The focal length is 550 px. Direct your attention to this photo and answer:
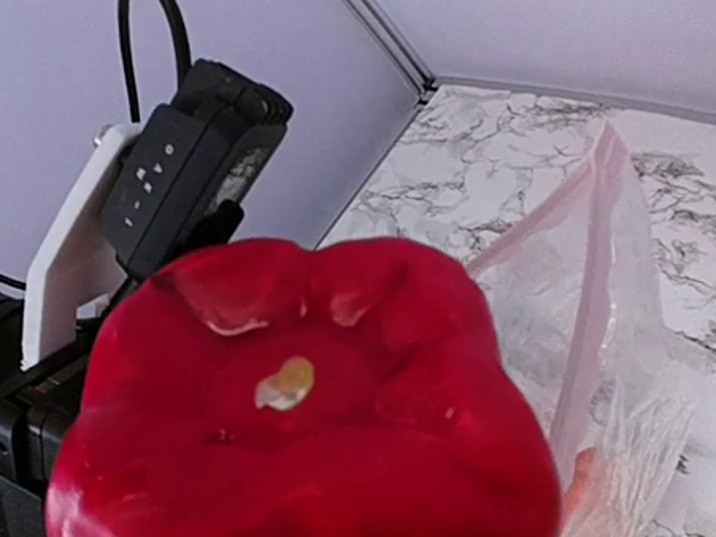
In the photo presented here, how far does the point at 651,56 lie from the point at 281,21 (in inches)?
19.16

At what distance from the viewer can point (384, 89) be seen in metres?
0.833

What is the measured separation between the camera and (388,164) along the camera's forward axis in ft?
2.521

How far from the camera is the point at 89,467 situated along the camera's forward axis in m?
0.058

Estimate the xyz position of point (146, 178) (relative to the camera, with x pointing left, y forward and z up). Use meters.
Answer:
(0.047, 0.116, 0.020)

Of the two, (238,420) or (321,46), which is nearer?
(238,420)

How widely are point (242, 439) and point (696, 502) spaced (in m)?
0.395

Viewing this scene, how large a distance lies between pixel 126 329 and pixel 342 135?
76.7cm

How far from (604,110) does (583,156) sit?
2.76 inches

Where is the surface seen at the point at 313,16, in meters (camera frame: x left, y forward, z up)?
(0.060, 0.736, 0.364)

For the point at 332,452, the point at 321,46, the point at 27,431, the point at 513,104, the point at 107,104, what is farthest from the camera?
the point at 321,46

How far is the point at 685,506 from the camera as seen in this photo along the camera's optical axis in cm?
32.6

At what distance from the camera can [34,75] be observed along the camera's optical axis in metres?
0.551

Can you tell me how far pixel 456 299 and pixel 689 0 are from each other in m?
0.500

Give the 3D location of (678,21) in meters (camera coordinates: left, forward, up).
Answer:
(-0.312, 0.429, 0.234)

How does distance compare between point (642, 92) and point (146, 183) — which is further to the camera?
point (642, 92)

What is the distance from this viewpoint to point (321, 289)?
8.0cm

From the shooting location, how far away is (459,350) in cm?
7.2

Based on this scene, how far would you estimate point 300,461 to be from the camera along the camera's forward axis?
0.061m

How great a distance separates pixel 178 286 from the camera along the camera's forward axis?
0.261 feet

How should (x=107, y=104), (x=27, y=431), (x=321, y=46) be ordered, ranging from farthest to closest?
(x=321, y=46)
(x=107, y=104)
(x=27, y=431)

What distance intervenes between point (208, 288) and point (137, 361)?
0.051 feet

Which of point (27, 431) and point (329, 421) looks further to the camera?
point (27, 431)
